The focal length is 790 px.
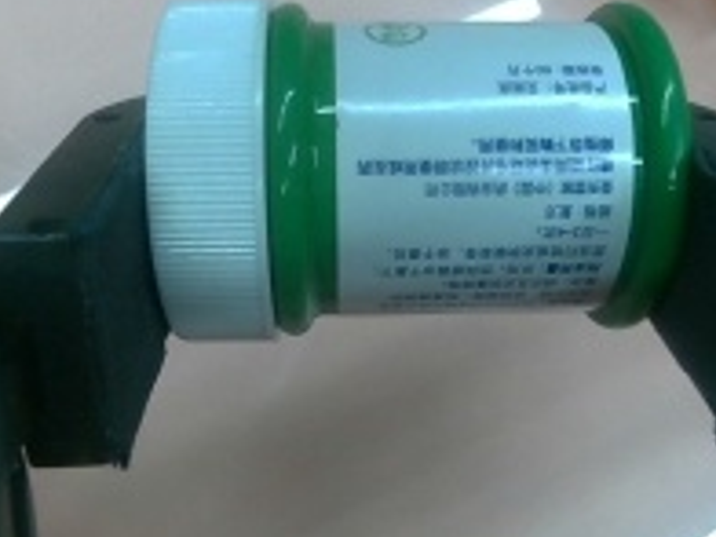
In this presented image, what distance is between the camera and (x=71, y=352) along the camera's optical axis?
0.248ft

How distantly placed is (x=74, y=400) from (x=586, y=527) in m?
0.12

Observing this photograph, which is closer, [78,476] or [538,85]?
[538,85]

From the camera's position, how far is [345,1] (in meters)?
0.18

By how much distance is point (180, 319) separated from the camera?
95mm

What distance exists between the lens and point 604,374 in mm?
169

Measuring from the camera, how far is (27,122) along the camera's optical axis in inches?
6.75

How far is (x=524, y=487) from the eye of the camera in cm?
16.4

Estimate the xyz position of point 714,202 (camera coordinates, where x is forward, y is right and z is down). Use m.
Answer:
(0.086, 0.039, -0.007)

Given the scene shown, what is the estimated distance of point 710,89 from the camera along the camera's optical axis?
0.18 metres

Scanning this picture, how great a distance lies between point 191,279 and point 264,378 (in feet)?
0.25

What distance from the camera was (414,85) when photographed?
0.285 feet

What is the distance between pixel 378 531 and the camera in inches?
6.33

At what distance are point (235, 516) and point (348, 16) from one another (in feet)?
0.37

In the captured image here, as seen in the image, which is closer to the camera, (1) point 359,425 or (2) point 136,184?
(2) point 136,184

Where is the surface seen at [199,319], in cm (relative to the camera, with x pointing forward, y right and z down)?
(9.5, -1.9, 0.6)

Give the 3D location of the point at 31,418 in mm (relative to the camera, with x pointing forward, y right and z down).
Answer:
(78, -32, 14)

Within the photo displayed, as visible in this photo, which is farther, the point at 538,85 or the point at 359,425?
the point at 359,425

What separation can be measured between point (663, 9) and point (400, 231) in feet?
0.43

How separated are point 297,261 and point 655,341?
0.11m

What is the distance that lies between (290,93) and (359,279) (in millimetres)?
23
